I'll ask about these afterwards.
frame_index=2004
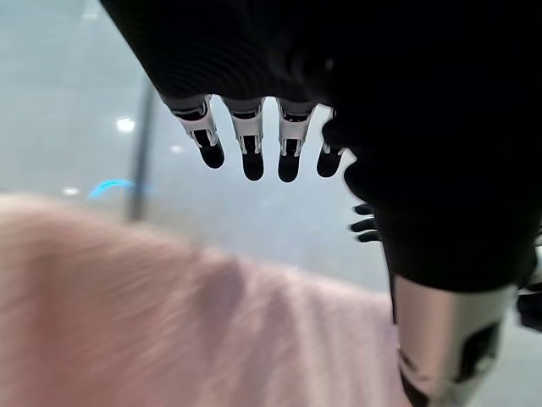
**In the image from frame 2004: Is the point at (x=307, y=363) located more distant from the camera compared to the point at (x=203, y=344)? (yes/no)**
Yes

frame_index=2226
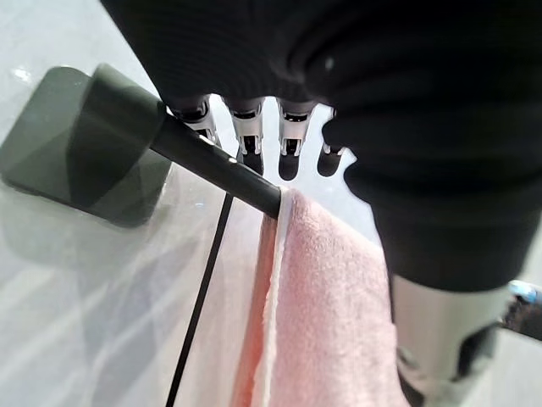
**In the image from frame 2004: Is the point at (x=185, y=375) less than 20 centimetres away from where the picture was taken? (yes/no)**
Yes

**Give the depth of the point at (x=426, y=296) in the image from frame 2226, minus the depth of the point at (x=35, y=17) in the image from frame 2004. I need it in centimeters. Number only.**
-7

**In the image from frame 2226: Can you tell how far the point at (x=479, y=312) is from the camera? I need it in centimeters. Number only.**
7

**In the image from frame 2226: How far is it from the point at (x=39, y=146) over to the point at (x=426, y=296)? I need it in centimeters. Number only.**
17

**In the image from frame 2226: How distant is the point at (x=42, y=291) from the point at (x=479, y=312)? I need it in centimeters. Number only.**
16

